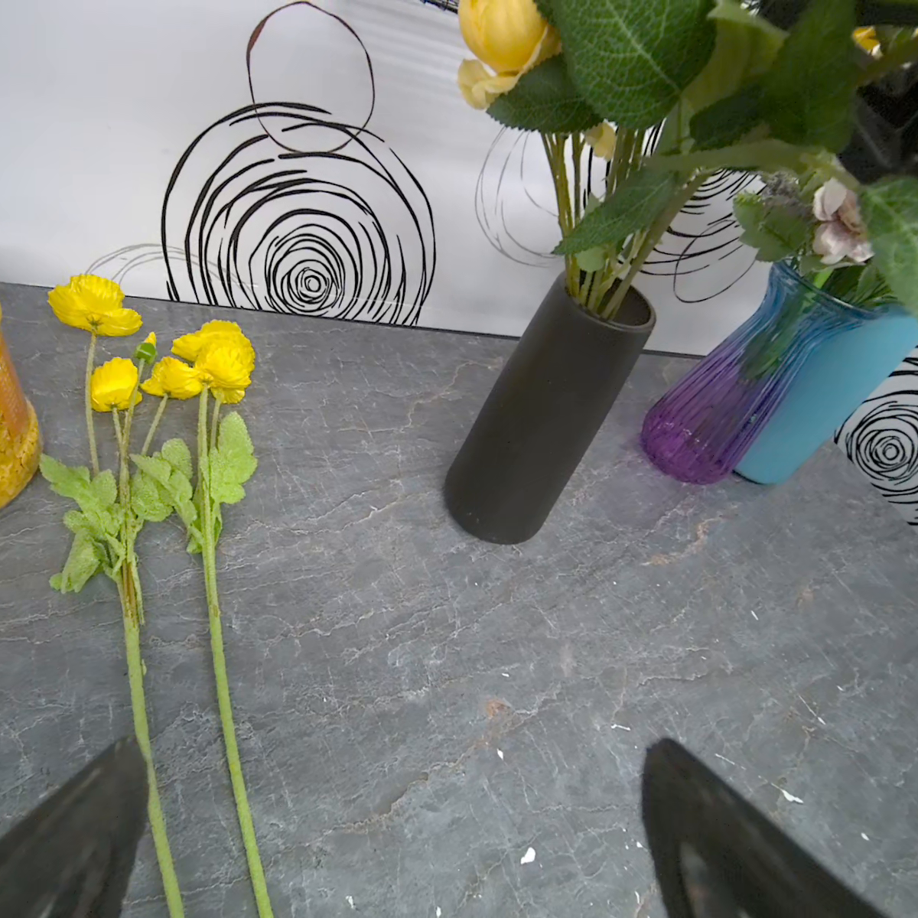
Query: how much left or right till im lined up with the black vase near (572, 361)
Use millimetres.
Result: About 116 mm right.
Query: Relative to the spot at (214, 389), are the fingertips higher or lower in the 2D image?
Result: In the 2D image, the fingertips appear lower than the spot at (214, 389).
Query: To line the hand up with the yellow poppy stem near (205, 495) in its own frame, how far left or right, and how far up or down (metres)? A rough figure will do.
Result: You'd move 0.14 m left and 0.11 m down.
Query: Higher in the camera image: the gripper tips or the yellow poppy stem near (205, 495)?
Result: The yellow poppy stem near (205, 495) is higher in the camera image.
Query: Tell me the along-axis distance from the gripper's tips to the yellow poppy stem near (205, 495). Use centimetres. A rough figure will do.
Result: Looks like 27 cm.
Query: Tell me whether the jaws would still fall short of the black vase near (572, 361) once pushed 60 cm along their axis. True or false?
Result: false
